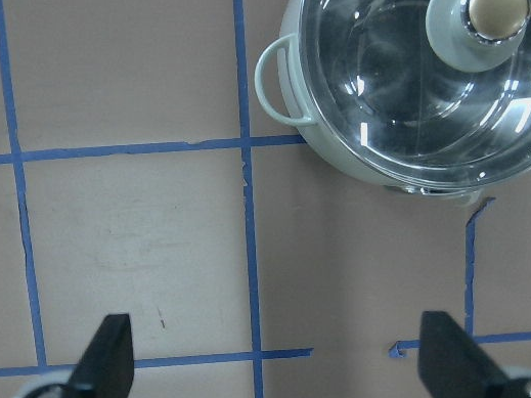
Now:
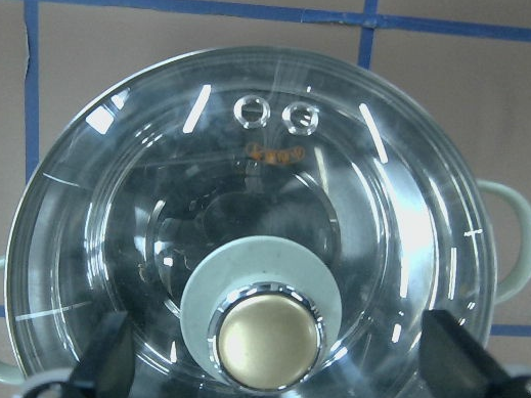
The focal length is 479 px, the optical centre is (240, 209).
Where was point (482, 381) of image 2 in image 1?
on the gripper
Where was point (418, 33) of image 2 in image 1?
out of view
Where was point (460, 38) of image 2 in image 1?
out of view
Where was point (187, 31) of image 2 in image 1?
out of view
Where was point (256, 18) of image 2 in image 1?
out of view
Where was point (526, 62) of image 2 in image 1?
out of view
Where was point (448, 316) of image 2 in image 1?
on the gripper
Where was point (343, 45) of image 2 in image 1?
out of view
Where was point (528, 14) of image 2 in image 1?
out of view
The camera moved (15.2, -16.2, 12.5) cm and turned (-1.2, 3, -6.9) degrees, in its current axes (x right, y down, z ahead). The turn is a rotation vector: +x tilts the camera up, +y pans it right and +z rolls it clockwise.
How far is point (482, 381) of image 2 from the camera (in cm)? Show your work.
In image 1: it moves with the camera, so can't triangulate
Depth ≈ 10.8 cm
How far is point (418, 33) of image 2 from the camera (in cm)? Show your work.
In image 1: out of view, so can't triangulate
Depth ≈ 35.6 cm
